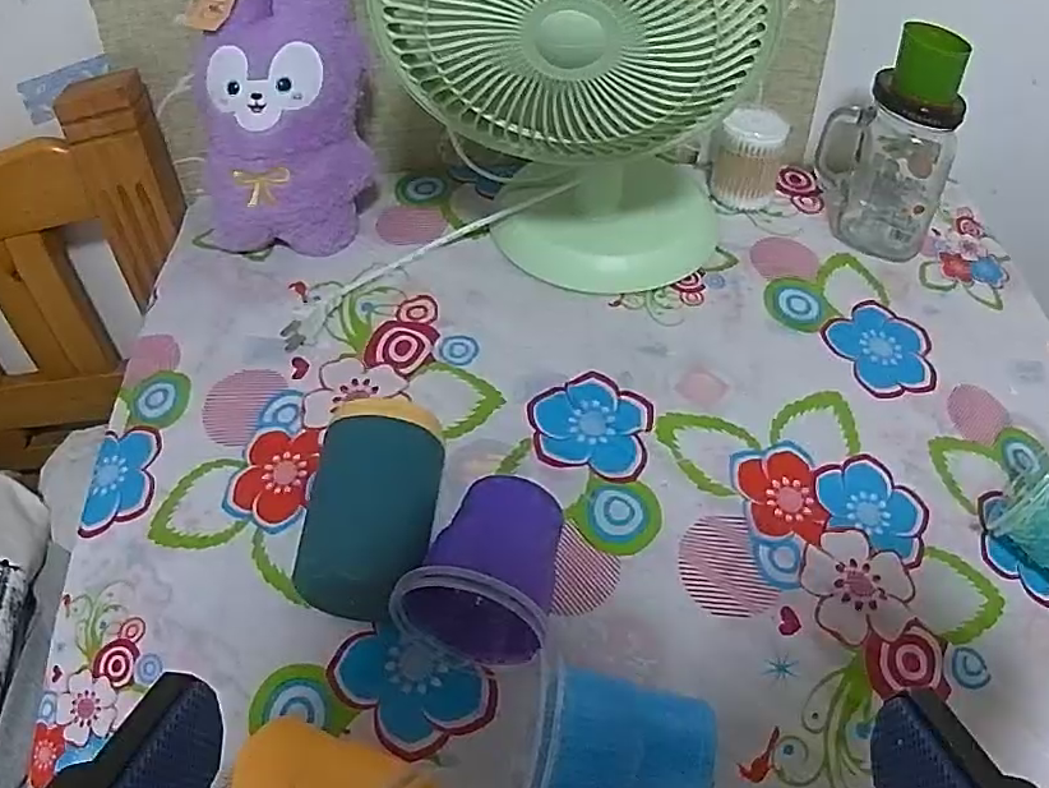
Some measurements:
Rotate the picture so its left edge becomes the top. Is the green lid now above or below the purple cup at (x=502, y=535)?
below
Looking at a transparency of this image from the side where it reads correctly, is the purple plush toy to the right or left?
left
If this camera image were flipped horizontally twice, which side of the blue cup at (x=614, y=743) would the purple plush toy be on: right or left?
left
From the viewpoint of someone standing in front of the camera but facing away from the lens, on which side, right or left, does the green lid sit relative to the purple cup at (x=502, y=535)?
right
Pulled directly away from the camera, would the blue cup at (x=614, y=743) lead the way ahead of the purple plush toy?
no
